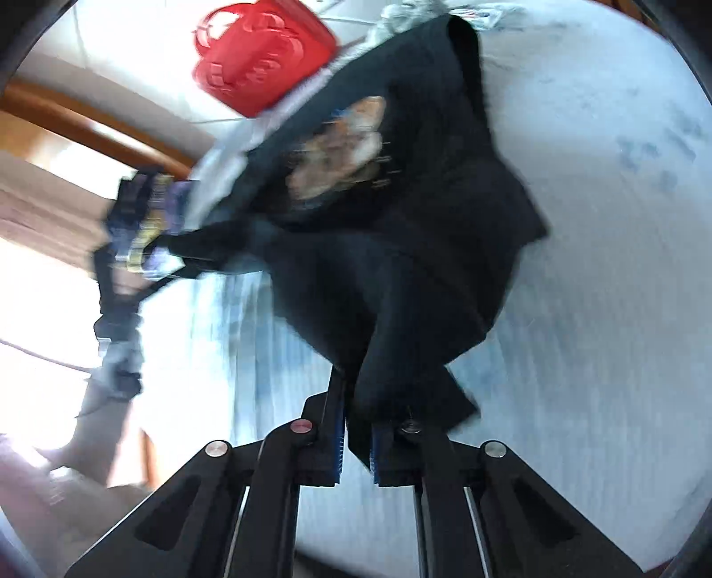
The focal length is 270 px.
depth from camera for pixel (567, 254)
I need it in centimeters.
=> 13.0 cm
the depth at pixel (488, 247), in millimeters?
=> 146 mm
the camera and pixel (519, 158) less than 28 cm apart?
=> Yes
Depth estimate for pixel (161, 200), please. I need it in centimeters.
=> 58.0 cm
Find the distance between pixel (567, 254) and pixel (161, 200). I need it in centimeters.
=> 83.3 cm
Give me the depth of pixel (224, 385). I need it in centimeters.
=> 30.7 cm
